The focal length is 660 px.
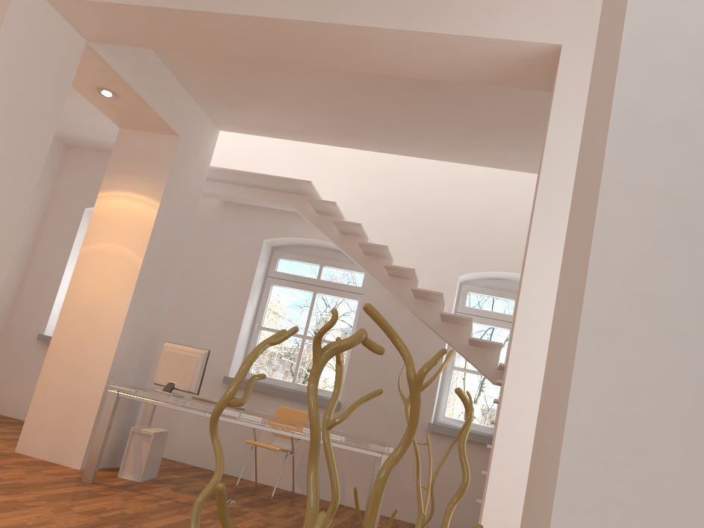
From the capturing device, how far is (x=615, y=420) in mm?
657

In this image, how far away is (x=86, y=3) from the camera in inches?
161

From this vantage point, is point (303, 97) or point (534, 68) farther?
point (303, 97)

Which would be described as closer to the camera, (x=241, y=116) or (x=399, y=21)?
(x=399, y=21)

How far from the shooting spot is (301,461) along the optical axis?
7.03 m

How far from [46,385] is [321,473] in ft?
9.41

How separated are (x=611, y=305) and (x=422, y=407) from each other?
21.1 feet

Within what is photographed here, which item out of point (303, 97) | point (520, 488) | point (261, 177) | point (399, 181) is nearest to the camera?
point (520, 488)

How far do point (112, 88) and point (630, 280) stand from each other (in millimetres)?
5319

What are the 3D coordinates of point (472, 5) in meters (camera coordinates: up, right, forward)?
(1.40, 0.65, 3.56)

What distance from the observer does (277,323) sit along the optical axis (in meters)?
9.65

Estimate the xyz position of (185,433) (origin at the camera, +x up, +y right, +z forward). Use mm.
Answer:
(-1870, -1837, 7326)

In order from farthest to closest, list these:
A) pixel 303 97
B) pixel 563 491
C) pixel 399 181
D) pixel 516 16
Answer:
pixel 399 181 > pixel 303 97 > pixel 516 16 > pixel 563 491

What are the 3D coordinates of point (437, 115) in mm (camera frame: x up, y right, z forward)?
(1211, 700, 5383)

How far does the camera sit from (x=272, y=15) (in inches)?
149

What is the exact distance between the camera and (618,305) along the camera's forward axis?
68 cm

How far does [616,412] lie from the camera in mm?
658

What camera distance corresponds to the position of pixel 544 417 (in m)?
0.89

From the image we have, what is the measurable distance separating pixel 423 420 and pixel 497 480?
4015 mm

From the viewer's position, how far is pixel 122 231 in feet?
19.4

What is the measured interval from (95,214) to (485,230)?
13.2ft

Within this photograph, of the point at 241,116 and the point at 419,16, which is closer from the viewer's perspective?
the point at 419,16

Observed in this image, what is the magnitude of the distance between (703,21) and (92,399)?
18.5ft
